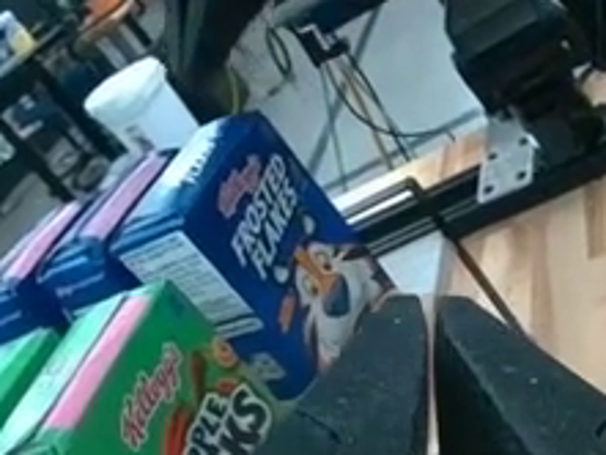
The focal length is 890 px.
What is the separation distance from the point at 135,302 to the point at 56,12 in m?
4.70

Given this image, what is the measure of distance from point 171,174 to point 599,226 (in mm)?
385

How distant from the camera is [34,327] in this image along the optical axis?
1.255 ft

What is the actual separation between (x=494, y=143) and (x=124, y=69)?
161.62 inches

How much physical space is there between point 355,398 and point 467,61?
0.58 meters

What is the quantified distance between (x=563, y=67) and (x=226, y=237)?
15.91 inches

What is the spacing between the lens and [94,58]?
4.84 metres

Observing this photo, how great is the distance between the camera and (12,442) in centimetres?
23.5

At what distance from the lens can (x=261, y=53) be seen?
16.544 ft

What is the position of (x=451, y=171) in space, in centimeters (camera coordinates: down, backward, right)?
(-5.3, -82.4, 13.9)

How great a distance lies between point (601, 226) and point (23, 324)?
1.344 feet

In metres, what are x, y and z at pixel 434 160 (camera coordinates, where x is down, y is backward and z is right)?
(-0.067, -0.865, 0.129)

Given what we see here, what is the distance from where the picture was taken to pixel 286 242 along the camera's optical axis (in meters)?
0.34

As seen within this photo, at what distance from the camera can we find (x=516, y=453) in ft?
0.23

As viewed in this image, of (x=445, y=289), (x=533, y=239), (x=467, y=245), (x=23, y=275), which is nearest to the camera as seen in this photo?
(x=23, y=275)

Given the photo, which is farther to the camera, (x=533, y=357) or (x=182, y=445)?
(x=182, y=445)

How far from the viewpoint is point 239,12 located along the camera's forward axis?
379mm

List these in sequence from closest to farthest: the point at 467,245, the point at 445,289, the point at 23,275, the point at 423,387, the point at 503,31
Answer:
the point at 423,387, the point at 23,275, the point at 445,289, the point at 503,31, the point at 467,245

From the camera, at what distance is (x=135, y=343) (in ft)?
0.83

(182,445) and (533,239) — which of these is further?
(533,239)

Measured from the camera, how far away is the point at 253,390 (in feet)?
0.94

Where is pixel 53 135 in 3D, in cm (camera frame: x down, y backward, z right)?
(-50.2, -484.5, -134.2)

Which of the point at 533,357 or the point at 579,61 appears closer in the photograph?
the point at 533,357
